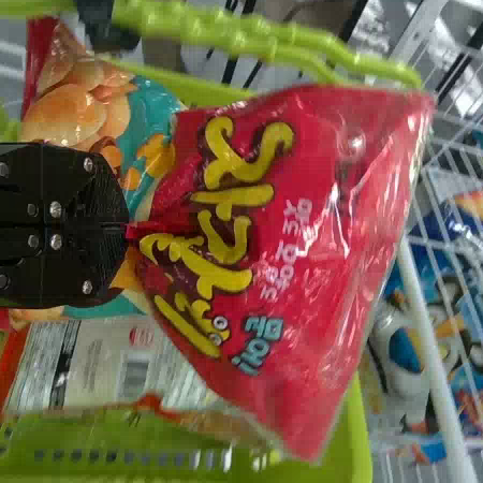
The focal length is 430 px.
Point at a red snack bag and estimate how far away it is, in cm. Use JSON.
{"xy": [288, 237], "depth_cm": 16.4}
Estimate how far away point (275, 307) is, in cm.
16.3
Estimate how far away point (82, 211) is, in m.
0.15
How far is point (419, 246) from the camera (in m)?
0.51
